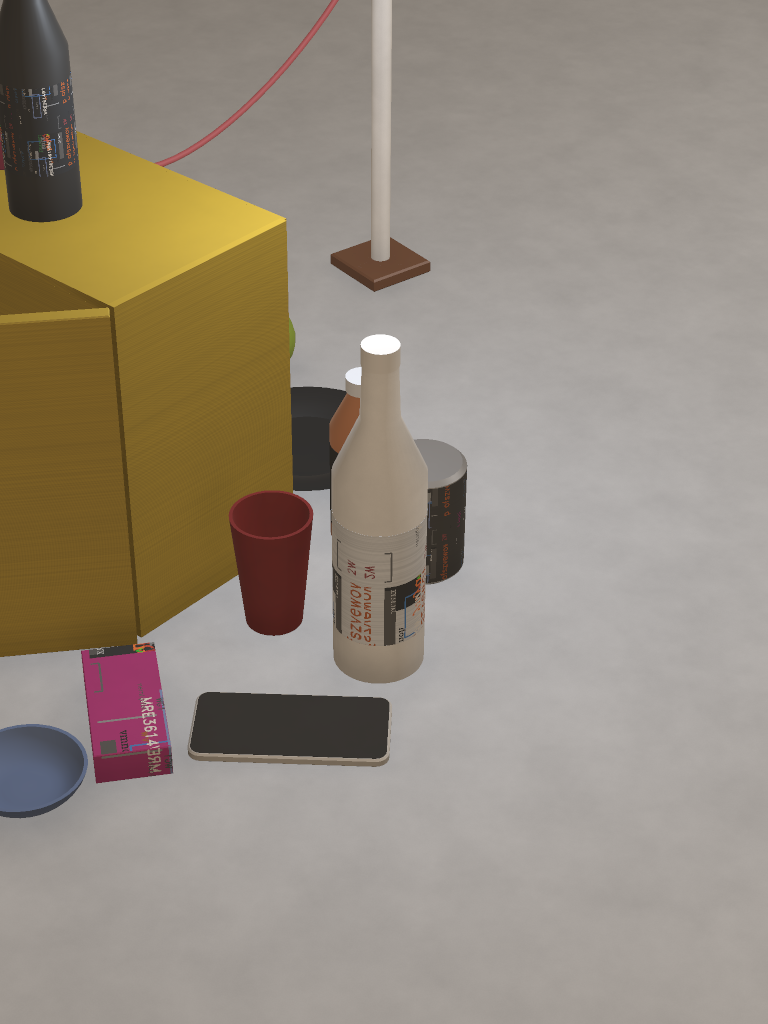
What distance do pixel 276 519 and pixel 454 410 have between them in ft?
1.160

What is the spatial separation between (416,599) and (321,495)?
27.9cm

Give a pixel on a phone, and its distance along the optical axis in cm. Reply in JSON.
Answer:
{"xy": [291, 729], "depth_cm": 156.5}

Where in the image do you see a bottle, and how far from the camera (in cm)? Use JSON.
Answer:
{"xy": [379, 530], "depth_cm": 153.3}

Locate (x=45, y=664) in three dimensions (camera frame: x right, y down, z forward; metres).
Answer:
(-0.282, 0.127, 1.641)

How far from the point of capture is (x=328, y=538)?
1.788m

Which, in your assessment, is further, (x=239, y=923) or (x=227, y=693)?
(x=227, y=693)

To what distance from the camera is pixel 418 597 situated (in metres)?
1.593

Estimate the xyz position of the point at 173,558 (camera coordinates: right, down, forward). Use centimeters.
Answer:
(-17.7, 3.9, 166.2)

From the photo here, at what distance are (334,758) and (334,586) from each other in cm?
14.5

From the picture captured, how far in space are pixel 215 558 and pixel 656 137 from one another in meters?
1.056

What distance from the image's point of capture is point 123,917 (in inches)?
55.61

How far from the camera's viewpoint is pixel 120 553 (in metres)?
1.602

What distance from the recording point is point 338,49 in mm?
2715

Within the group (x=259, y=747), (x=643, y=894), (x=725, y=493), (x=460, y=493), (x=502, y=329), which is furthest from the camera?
(x=502, y=329)

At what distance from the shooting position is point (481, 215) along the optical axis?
231.1cm

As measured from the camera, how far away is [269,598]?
164.5 centimetres

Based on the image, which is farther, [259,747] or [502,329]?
[502,329]

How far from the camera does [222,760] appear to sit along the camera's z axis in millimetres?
1543
